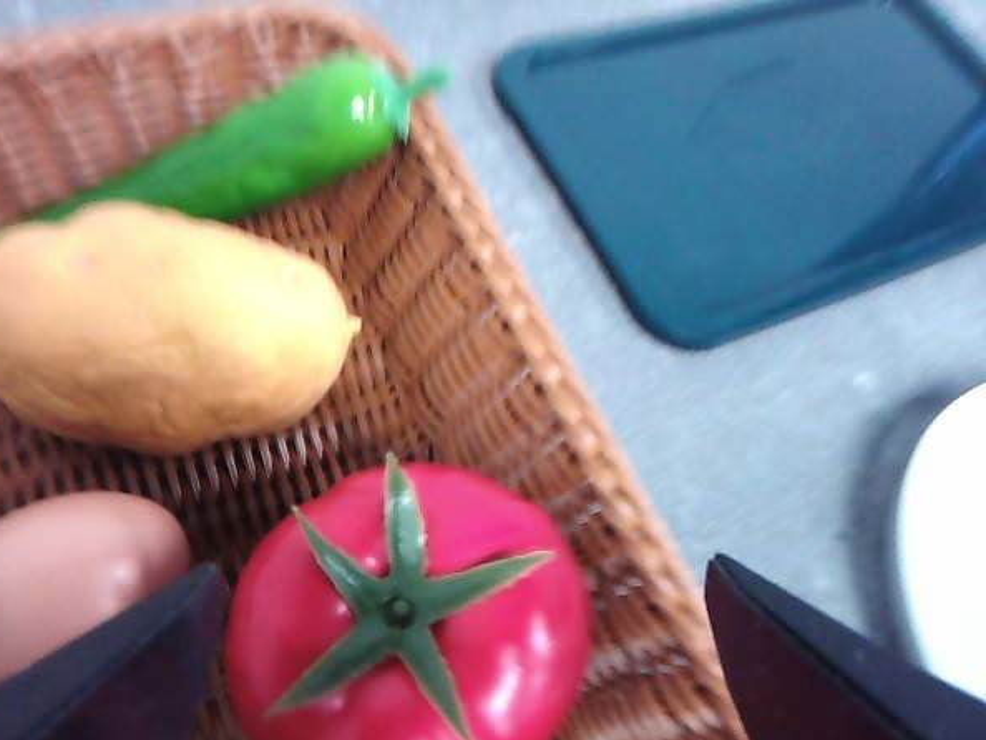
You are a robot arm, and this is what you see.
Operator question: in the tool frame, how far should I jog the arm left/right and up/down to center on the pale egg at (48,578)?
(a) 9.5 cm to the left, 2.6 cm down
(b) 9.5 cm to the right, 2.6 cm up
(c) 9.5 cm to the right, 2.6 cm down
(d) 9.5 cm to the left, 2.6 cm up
(a) 9.5 cm to the left, 2.6 cm down
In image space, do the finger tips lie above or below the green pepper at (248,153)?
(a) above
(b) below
(b) below
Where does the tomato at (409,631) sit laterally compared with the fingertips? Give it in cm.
1.3 cm to the left
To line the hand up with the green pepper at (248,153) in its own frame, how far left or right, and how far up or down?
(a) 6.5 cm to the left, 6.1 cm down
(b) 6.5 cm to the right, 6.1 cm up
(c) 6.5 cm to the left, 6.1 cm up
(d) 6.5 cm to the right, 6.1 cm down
(c) 6.5 cm to the left, 6.1 cm up
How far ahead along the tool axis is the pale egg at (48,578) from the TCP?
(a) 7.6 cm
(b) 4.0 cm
(b) 4.0 cm
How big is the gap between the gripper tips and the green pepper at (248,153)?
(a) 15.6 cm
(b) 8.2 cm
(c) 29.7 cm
(a) 15.6 cm
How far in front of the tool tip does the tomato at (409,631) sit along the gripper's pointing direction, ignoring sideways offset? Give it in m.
0.019 m
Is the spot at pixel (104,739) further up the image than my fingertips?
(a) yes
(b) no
(b) no
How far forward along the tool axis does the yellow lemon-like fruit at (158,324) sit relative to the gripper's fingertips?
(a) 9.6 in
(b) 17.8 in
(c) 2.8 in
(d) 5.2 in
(c) 2.8 in
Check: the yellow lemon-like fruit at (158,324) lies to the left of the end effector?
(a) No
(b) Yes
(b) Yes
